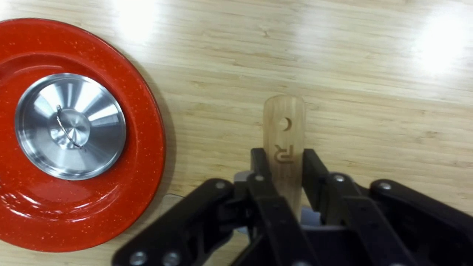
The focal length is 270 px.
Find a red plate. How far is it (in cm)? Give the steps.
Location: (63, 215)
Opposite edges: (82, 29), (82, 248)
Size in the image = 248 − 29 = 219 px
Real size ≈ 23.9 cm
Distance = focal length × real size / size in the image = 270 × 23.9 / 219 = 29.5 cm
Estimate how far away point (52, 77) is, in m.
0.292
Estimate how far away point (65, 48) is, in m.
0.280
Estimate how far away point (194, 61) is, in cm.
30.4
